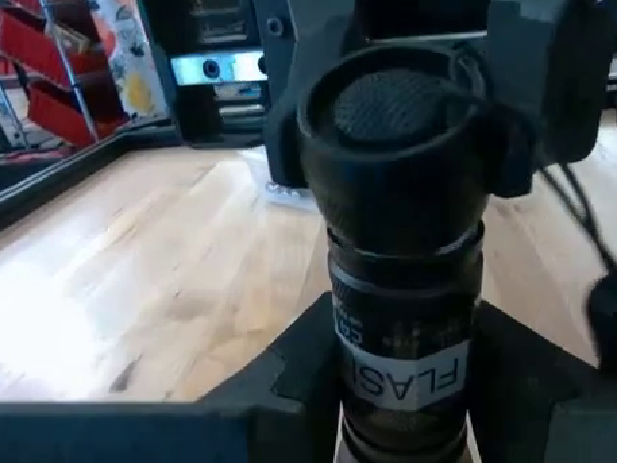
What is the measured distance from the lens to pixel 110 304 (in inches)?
10.37

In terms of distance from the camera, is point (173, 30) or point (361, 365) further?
point (173, 30)

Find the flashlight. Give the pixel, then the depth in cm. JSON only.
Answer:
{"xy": [403, 280], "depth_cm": 6.7}

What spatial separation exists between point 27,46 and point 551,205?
266.2 cm

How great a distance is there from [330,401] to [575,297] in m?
0.178

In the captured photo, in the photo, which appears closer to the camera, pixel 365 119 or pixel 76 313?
pixel 365 119

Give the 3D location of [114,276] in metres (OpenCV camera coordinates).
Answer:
(-0.122, 0.028, 0.292)

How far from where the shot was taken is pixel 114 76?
239.2 centimetres

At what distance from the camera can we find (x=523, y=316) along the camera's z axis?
0.648ft

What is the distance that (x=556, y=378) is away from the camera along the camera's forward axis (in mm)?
60

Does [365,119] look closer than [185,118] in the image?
Yes

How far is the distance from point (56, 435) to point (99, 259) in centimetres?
30.2

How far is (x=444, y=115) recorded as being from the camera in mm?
59

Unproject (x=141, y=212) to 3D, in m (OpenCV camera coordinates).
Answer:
(-0.135, -0.015, 0.373)

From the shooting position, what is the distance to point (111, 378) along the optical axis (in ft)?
0.677

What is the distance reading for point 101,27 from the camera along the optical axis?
229.3 centimetres

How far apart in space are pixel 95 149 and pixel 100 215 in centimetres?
15.7

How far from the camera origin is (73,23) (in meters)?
2.250
